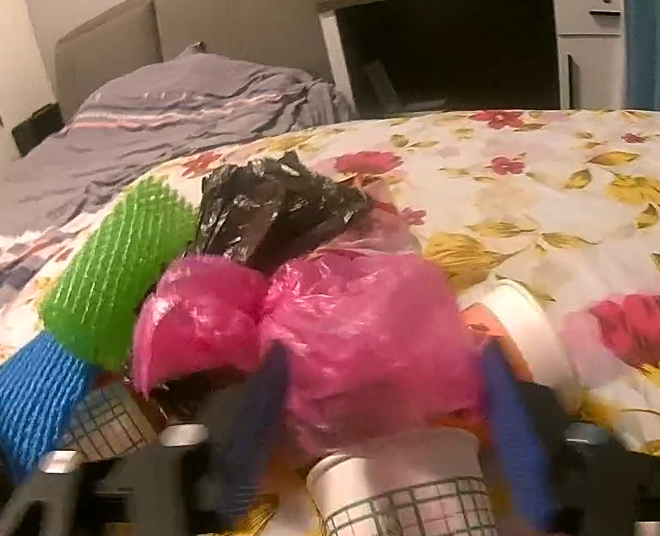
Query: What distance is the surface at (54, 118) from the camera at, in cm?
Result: 225.3 cm from the camera.
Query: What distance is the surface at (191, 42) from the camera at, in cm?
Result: 167.8 cm from the camera.
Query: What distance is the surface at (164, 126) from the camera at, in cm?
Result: 142.8 cm from the camera.
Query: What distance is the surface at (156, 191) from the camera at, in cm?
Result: 26.8 cm from the camera.
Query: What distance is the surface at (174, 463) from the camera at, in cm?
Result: 7.0 cm from the camera.
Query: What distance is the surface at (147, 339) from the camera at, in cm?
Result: 12.3 cm from the camera.
